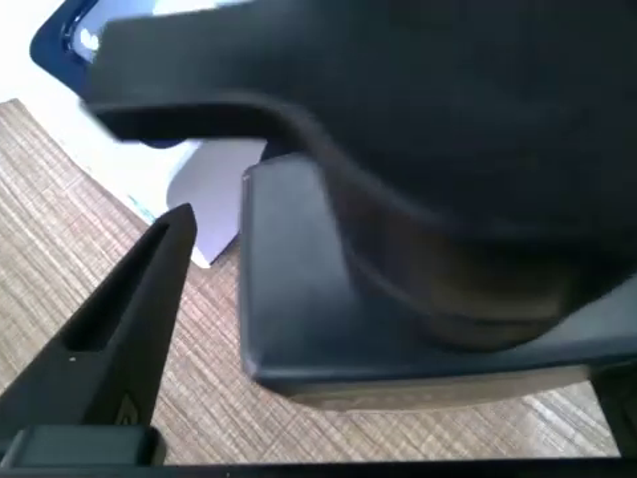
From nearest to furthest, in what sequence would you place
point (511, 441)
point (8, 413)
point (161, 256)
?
point (8, 413) → point (161, 256) → point (511, 441)

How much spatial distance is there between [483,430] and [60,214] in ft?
0.642

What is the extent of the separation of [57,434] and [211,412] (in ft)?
0.317

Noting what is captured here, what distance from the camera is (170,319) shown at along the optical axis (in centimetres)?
9.8

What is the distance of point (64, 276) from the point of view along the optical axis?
0.597ft

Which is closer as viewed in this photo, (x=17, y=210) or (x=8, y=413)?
(x=8, y=413)

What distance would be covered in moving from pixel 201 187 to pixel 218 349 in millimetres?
61

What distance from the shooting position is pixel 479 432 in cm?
13.8

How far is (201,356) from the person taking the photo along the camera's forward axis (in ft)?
0.524

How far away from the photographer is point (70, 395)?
0.219ft

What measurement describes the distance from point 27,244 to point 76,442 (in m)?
0.165

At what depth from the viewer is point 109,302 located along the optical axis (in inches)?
3.36

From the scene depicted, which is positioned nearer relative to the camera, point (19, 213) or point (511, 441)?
point (511, 441)

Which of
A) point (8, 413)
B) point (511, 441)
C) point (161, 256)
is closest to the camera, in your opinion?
point (8, 413)

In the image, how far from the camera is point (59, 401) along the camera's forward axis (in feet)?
0.216

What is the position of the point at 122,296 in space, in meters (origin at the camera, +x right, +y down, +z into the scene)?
(-0.040, 0.012, 0.087)

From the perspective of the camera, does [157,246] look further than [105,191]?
No

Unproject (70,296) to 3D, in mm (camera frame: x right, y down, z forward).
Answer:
(-103, 24, 178)

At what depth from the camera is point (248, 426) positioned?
0.482 ft

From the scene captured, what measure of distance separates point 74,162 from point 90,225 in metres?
0.038

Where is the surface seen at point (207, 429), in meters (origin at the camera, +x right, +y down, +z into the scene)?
(-0.039, 0.066, 0.149)

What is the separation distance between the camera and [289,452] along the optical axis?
0.142 m
